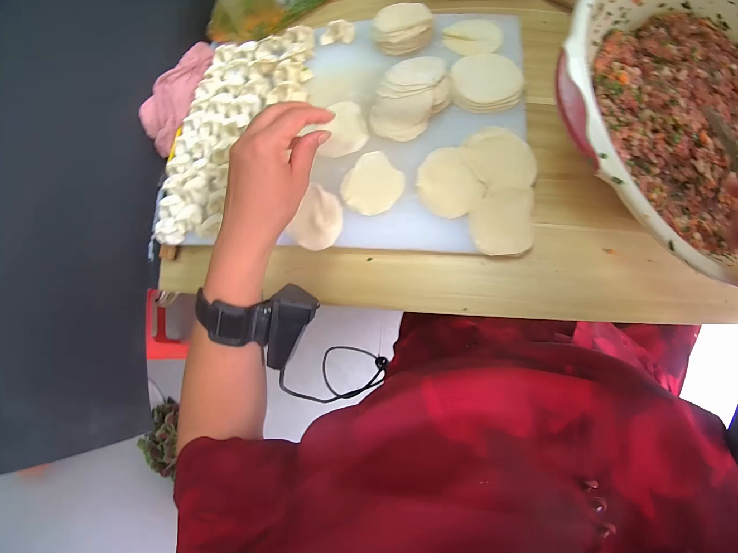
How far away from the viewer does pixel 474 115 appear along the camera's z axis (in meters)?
0.30

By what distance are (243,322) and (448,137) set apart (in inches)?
9.86

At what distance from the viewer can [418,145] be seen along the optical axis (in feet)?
1.04

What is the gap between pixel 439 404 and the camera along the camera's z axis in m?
0.19

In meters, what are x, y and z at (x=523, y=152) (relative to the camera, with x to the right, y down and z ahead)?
(0.142, -0.120, 0.287)

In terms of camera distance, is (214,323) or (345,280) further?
(345,280)

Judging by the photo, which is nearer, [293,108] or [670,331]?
[293,108]

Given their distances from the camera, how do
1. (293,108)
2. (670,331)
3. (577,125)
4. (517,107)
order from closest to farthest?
(577,125) < (293,108) < (517,107) < (670,331)

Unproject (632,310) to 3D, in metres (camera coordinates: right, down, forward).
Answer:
(0.251, 0.032, 0.260)

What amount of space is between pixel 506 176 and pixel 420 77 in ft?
0.43

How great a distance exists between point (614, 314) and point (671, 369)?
0.866ft

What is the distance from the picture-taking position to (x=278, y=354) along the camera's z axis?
0.949 feet

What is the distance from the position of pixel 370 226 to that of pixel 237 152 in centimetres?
14.3

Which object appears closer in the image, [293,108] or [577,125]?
[577,125]

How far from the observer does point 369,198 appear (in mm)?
327

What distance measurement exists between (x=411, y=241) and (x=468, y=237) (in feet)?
0.17

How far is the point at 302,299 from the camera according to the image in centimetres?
28.2

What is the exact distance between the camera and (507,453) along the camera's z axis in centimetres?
16.9

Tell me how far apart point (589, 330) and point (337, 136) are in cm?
36.7

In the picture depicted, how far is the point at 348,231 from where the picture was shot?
13.04 inches

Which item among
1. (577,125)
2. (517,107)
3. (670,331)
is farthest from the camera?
(670,331)

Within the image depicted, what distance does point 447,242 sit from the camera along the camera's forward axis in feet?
0.99

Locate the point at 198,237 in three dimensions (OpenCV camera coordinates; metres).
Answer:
(-0.211, -0.048, 0.384)
